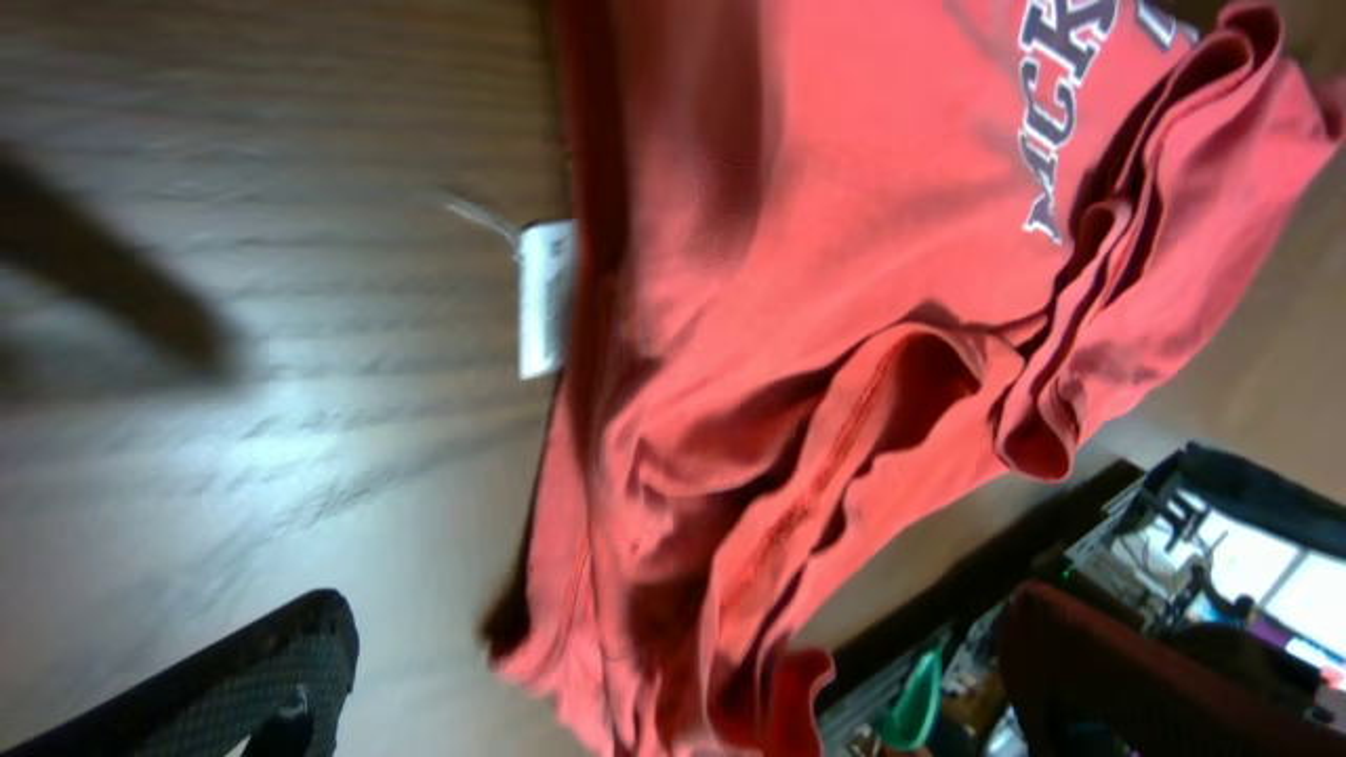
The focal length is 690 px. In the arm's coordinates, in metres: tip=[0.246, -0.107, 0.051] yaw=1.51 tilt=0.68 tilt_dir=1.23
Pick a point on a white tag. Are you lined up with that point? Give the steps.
White tag: pixel (543, 295)
Where the gripper would land if it went straight down: (481, 402)
Error right in the image ≈ 0.016 m
Error up in the image ≈ 0.019 m
Image right, in the arm's axes = (cos(yaw), sin(yaw)) = (cos(1.51), sin(1.51)) = (0.061, 0.998)
Image up, in the arm's axes = (-sin(yaw), cos(yaw)) = (-0.998, 0.061)
Move = error right × image right + error up × image up = 0.016 × (0.061, 0.998) + 0.019 × (-0.998, 0.061) = (-0.018, 0.017) m
Target = tip + move = (0.246, -0.107) + (-0.018, 0.017) = (0.228, -0.090) m
Length of the move = √((-0.018)² + 0.017²) = 0.025 m
Lined up (within 0.02 m)? 0.025 ≥ 0.02, so no
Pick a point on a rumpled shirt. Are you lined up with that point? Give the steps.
Rumpled shirt: pixel (844, 316)
Where the gripper would land if it went straight down: (481, 402)
Error right in the image ≈ 0.084 m
Error up in the image ≈ -0.001 m
Image right, in the arm's axes = (cos(yaw), sin(yaw)) = (cos(1.51), sin(1.51)) = (0.061, 0.998)
Image up, in the arm's axes = (-sin(yaw), cos(yaw)) = (-0.998, 0.061)
Move = error right × image right + error up × image up = 0.084 × (0.061, 0.998) + (-0.001) × (-0.998, 0.061) = (0.006, 0.084) m
Target = tip + move = (0.246, -0.107) + (0.006, 0.084) = (0.252, -0.023) m
Length of the move = √(0.006² + 0.084²) = 0.084 m
Lined up (within 0.02 m)? 0.084 ≥ 0.02, so no
